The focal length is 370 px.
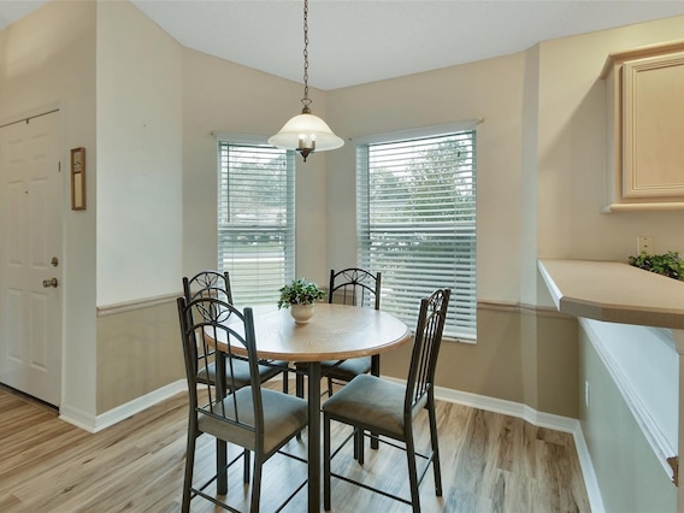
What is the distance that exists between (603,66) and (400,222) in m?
1.61

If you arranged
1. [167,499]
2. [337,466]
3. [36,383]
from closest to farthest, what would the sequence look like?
[167,499] → [337,466] → [36,383]

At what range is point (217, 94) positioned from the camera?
3.04 meters

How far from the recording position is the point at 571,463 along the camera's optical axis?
220cm

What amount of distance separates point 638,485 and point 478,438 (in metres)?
1.31

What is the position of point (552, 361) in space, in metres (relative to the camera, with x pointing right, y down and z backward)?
(1.42, 0.72, -2.61)

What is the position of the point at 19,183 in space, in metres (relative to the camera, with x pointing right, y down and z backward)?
(-2.47, -0.56, -2.77)

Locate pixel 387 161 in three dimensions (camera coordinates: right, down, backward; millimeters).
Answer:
(379, -804, -3203)

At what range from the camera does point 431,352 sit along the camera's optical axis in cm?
181

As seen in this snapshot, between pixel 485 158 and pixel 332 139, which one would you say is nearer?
pixel 332 139

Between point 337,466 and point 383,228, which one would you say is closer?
point 337,466

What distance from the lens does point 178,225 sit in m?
2.90

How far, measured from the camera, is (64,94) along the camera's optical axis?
2.44 metres

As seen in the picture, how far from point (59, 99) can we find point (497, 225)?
320 centimetres

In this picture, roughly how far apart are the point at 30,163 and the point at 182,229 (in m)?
1.18

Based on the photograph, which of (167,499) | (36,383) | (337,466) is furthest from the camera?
(36,383)

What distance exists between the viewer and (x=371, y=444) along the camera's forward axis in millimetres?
2309

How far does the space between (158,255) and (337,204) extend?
1.56 m

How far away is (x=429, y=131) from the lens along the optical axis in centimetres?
298

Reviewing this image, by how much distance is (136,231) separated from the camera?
101 inches

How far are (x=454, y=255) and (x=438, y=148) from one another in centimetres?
86

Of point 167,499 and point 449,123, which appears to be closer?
point 167,499

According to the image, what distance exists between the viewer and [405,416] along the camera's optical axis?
5.34 feet
